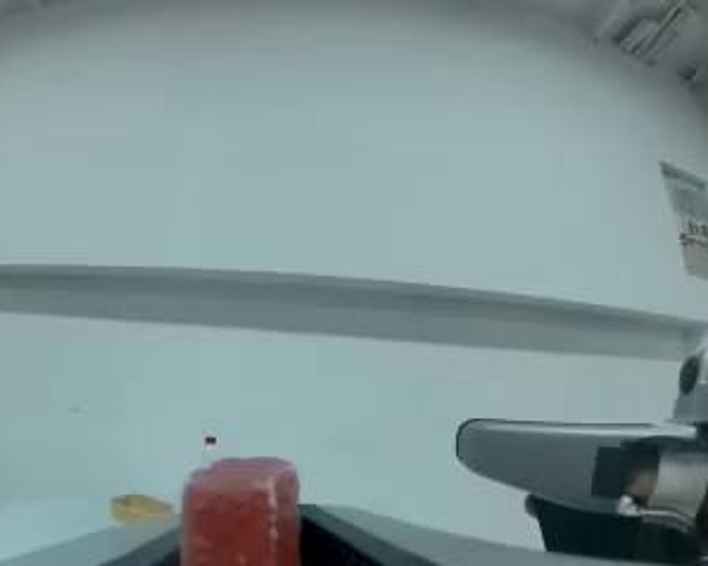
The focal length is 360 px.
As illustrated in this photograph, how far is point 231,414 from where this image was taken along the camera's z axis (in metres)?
1.091

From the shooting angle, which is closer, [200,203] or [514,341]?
[200,203]

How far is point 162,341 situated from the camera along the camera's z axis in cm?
112.2

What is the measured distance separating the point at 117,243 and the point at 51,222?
32.5 cm

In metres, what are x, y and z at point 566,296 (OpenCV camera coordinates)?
(0.759, 0.029, 1.275)

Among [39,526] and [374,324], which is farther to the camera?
[374,324]

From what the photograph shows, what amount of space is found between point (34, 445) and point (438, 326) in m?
1.604

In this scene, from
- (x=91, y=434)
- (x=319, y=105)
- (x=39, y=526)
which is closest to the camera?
(x=39, y=526)

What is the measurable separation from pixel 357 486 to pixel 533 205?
116.9 cm

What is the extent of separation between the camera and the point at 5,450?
865 millimetres

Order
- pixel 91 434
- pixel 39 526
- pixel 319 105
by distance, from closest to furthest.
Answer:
pixel 39 526 → pixel 91 434 → pixel 319 105

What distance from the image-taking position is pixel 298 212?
117.2 centimetres

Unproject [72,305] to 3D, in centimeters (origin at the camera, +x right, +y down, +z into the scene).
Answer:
(-105.9, 5.6, 109.1)

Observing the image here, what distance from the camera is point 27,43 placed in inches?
49.89

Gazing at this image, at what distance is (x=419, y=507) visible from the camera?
111.3cm

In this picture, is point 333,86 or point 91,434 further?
point 333,86

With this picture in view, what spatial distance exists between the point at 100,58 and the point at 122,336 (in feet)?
4.302

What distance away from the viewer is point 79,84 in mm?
1218

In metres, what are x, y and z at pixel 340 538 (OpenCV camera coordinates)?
(0.000, 0.064, 0.079)

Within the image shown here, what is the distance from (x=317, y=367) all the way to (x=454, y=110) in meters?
1.102

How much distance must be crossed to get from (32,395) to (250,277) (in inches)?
39.06

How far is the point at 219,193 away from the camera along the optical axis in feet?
3.774

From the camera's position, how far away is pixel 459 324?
1.341m
